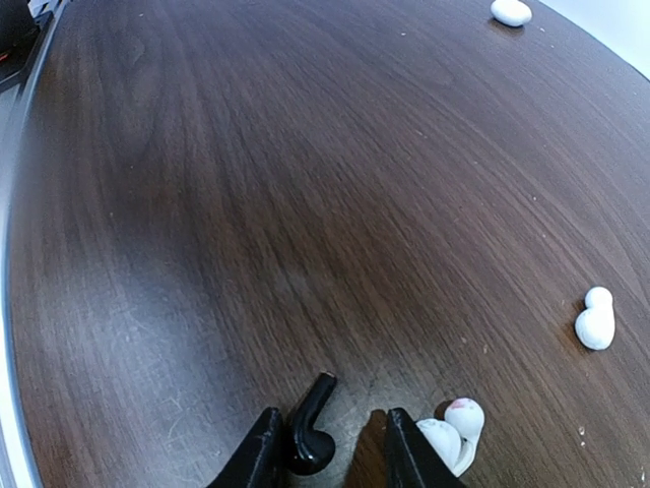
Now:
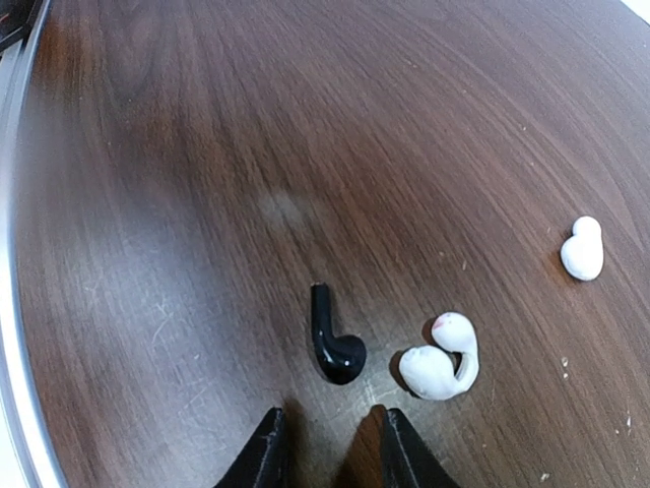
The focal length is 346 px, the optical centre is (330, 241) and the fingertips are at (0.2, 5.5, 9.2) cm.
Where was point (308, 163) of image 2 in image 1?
[325, 247]
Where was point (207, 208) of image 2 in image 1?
[221, 296]
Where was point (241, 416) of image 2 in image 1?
out of view
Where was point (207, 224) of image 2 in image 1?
[222, 313]
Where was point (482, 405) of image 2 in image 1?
[506, 482]
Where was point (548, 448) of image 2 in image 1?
out of view
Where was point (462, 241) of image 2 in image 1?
[482, 324]
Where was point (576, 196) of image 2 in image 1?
[586, 265]
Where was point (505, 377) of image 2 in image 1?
[527, 454]
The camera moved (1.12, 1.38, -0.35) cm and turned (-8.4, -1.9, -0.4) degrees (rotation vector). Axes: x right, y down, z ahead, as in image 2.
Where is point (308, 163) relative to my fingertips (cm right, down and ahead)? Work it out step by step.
In image 1: (325, 247)
Lens distortion: small
Without the rotation = (325, 247) rotated by (8.4, 1.9, 0.4) degrees = (337, 196)
Parallax in y = 196 − 163 = 33 px
Pixels from centre = 196 − 241 = -45 px
Depth = (focal length × move down − pixels from centre × move ahead) / parallax = (346 × 1.38 − (-45) × (-0.35)) / 33 = (477.48 − 15.75) / 33 = 461.73 / 33 = 14.0 cm
Right of the camera = (x − centre x) × depth / focal length = (308 − 330) × 14.0 / 346 = -0.9 cm
Down from the camera = (y − centre y) × depth / focal length = (163 − 241) × 14.0 / 346 = -3.2 cm
From the fingertips = (right, down, depth) − fingertips = (-0.9, -3.2, 14.0) − (0.2, 5.5, 9.2) = (-1.1, -8.7, 4.8) cm
Is that point where the fingertips would close? no
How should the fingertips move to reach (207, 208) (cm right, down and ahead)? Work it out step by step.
In image 1: (221, 296)
Lens distortion: too large to triangulate
Depth by eye ≈ 12.2 cm
Right of the camera ≈ -4.5 cm
Down from the camera ≈ -1.2 cm
From the fingertips = (right, down, depth) − fingertips = (-4.5, -1.2, 12.2) − (0.2, 5.5, 9.2) = (-4.7, -6.7, 3.0) cm
Is that point where the fingertips would close? no
